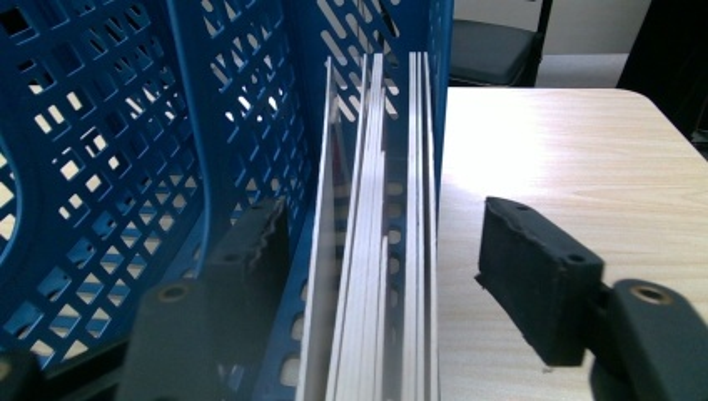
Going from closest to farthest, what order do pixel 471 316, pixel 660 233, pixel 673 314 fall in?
pixel 673 314
pixel 471 316
pixel 660 233

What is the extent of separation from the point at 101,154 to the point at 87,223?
0.115 feet

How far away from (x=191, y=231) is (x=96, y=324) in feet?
0.266

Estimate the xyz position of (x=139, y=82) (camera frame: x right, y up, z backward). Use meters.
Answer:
(-0.123, 0.068, -0.208)

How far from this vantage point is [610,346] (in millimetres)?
65

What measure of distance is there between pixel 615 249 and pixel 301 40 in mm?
242

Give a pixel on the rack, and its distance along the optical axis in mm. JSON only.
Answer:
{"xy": [126, 151], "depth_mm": 200}

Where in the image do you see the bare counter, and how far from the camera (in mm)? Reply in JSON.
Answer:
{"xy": [568, 142], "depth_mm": 321}

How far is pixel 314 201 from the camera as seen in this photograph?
10.89 inches

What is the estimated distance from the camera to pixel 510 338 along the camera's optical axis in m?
0.198

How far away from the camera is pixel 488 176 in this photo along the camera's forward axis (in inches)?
11.64

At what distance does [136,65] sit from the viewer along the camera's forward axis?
203mm

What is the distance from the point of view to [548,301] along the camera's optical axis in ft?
0.243

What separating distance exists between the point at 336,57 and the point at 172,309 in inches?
8.00

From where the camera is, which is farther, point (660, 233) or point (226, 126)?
point (660, 233)

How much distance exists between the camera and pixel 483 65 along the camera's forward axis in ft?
3.123

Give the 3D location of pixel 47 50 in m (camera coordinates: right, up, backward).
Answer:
(-0.131, 0.064, -0.155)

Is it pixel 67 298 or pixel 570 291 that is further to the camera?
pixel 67 298

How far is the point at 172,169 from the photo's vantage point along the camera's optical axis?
249 mm
